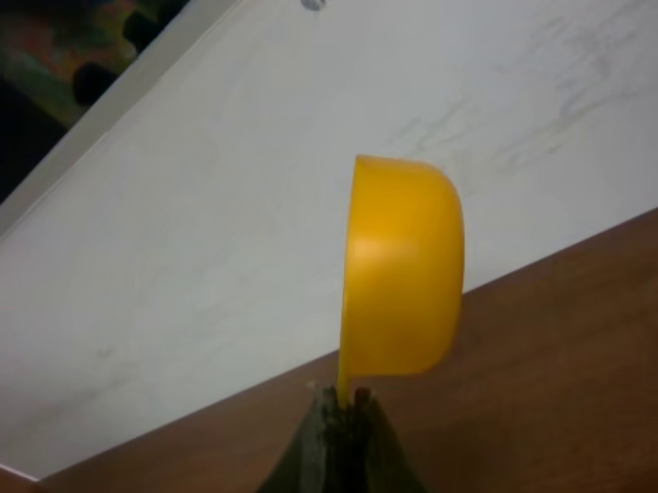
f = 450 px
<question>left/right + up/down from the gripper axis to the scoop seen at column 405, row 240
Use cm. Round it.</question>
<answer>1 cm to the right and 3 cm up.</answer>
